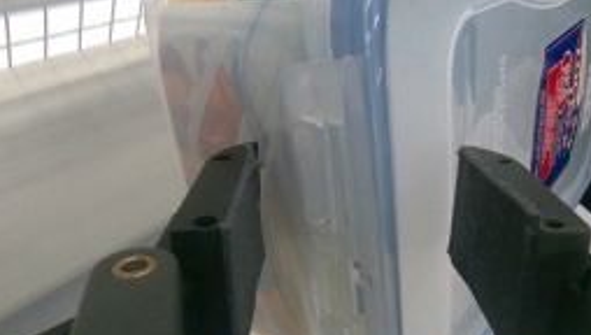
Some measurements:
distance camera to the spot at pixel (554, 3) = 18 centimeters.
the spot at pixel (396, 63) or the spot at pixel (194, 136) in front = The spot at pixel (396, 63).
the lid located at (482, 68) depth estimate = 14 centimeters.
